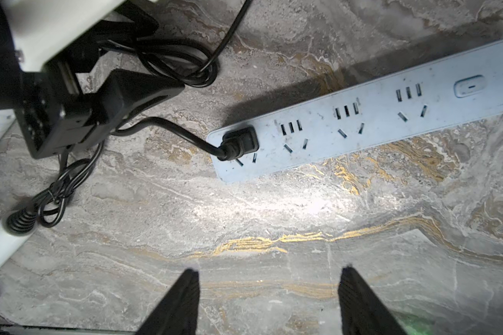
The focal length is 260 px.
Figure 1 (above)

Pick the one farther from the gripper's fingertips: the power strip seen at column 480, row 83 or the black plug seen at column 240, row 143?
The power strip
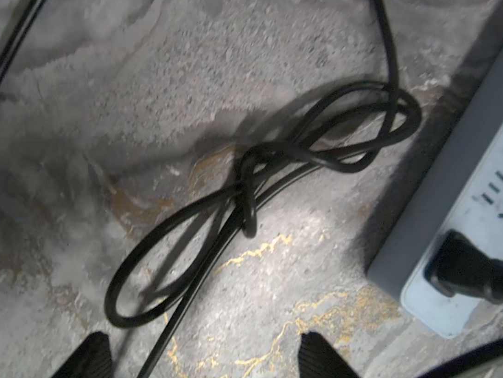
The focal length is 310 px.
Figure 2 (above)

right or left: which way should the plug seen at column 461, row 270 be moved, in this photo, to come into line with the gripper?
Left
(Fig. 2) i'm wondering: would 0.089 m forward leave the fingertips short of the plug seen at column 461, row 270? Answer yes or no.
No
